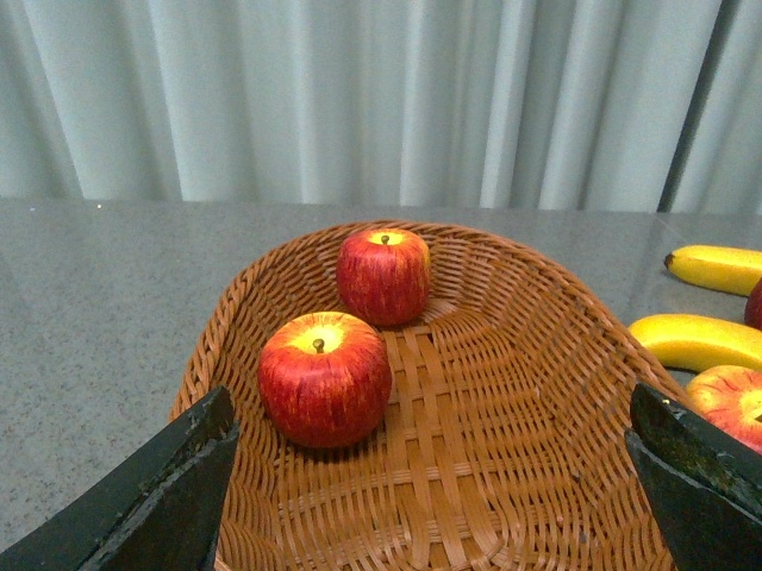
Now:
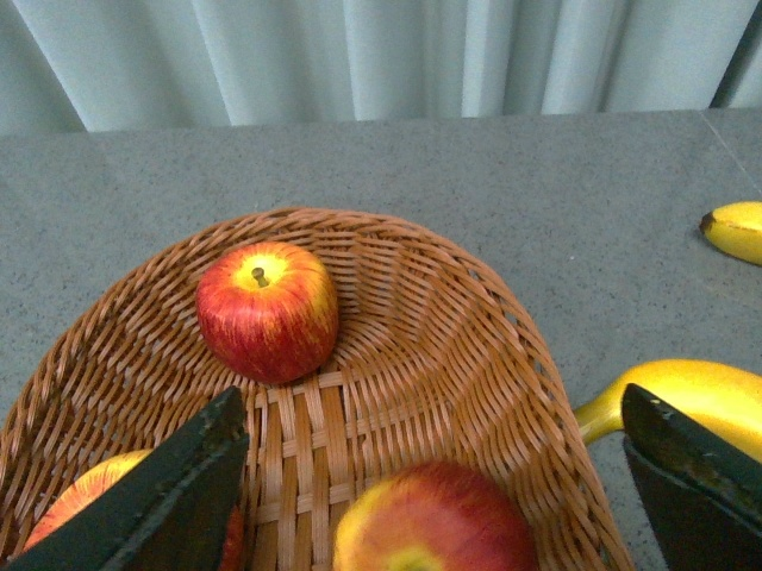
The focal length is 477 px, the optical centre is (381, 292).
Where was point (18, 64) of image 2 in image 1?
[141, 148]
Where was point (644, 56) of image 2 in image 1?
[608, 173]
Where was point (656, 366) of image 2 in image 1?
[652, 319]
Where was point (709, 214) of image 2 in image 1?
[669, 254]
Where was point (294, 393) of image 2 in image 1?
[397, 336]
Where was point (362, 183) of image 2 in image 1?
hidden
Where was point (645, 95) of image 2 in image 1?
[612, 198]
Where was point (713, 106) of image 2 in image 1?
[660, 209]
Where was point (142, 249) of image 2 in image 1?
[248, 264]
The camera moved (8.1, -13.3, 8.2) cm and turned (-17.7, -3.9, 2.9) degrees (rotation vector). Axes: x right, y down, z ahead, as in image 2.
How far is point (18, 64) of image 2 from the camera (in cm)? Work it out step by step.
In image 1: (141, 148)
Lens distortion: small
Corrected for the turn = (141, 148) rotated by (17.7, 3.9, -2.9) degrees = (136, -13)
Shift in x = 136 − 18 = 118 px
Pixels from centre = 136 − 381 = -245 px
Depth = (focal length × move right − pixels from centre × move ahead) ÷ shift = (477 × 8.1 − (-245) × 8.2) ÷ 118 = (3863.7 − (-2009)) ÷ 118 = 5872.7 ÷ 118 = 49.8 cm
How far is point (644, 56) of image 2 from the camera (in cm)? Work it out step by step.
In image 1: (608, 173)
Lens distortion: small
Corrected for the turn = (608, 173) rotated by (17.7, 3.9, -2.9) degrees = (676, -27)
Shift in y = -27 − 56 = -83 px
Pixels from centre = -27 − 292 = -319 px
Depth = (focal length × move down − pixels from centre × move ahead) ÷ shift = (477 × (-13.3) − (-319) × 8.2) ÷ (-83) = (-6344.1 − (-2615.8)) ÷ (-83) = -3728.3 ÷ (-83) = 44.9 cm
